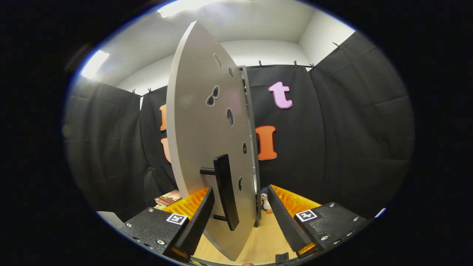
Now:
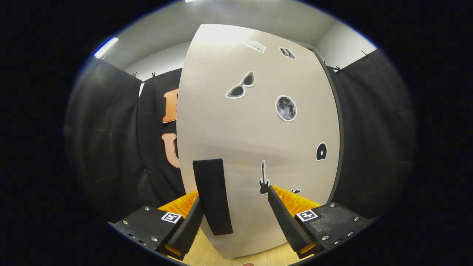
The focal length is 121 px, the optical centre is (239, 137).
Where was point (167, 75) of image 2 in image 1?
[161, 90]
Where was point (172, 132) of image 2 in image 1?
[166, 137]
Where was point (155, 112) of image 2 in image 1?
[154, 122]
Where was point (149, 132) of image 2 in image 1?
[151, 138]
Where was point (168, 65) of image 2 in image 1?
[161, 79]
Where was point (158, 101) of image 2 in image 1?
[155, 113]
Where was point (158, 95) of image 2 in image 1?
[155, 107]
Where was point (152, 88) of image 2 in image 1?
[149, 102]
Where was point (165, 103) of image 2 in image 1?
[161, 115]
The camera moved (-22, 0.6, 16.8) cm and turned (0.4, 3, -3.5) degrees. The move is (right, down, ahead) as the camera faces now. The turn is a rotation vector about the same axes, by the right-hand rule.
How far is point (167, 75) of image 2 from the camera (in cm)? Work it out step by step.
In image 1: (161, 90)
Lens distortion: too large to triangulate
Estimated depth: about 80.2 cm
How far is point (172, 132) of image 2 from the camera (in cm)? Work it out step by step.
In image 1: (166, 137)
Lens distortion: too large to triangulate
Estimated depth: about 75.9 cm
